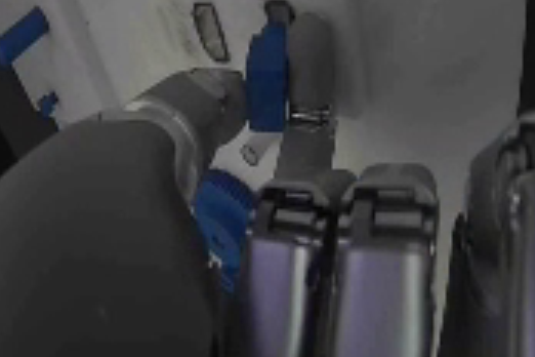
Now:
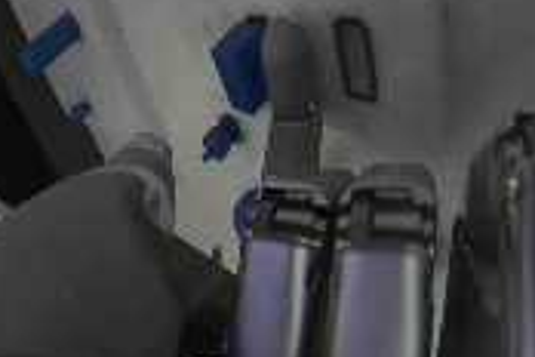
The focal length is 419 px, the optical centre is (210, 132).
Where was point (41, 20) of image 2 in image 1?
[11, 14]
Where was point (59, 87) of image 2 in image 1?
[28, 81]
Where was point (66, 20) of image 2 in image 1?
[35, 14]
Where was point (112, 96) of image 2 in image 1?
[78, 88]
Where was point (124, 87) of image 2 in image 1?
[88, 77]
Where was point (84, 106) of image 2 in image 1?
[51, 98]
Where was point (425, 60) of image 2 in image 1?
[340, 33]
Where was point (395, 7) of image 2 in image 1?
out of view
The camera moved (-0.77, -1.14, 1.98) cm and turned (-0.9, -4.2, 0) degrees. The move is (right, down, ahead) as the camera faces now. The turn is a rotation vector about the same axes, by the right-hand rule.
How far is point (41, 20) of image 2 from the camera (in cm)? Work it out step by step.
In image 1: (11, 14)
Lens distortion: too large to triangulate
Estimated depth ≈ 29.0 cm
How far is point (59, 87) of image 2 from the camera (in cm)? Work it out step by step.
In image 1: (28, 81)
Lens distortion: too large to triangulate
Estimated depth ≈ 34.2 cm
